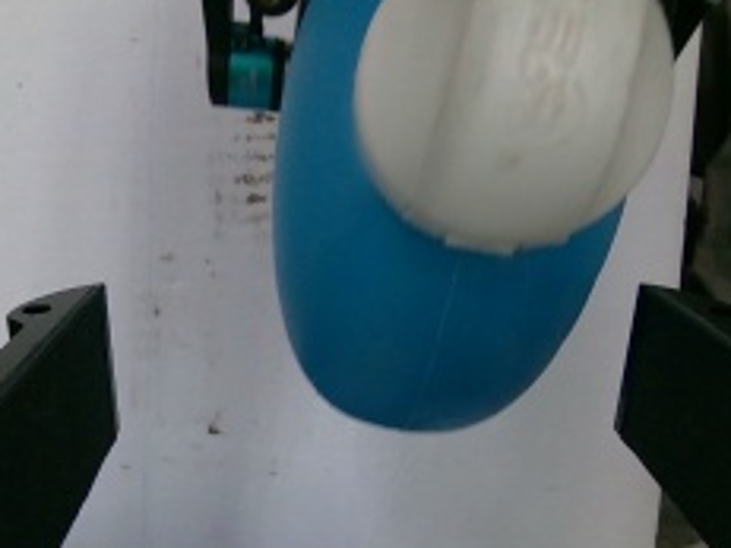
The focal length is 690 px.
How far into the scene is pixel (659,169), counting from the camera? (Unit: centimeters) 39.8 cm or so.
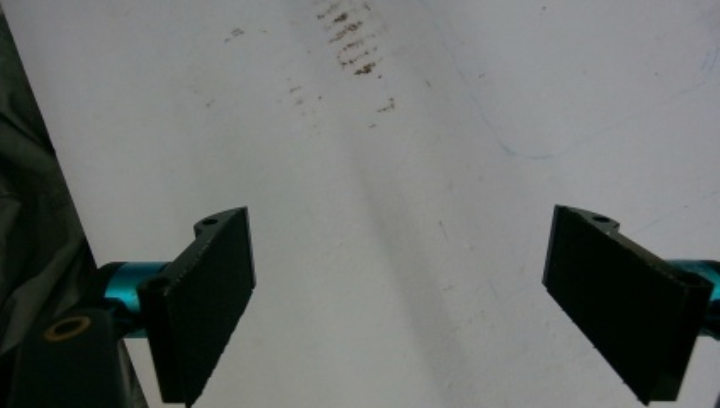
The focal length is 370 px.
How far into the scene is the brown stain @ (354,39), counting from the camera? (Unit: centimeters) 27.8 cm or so.
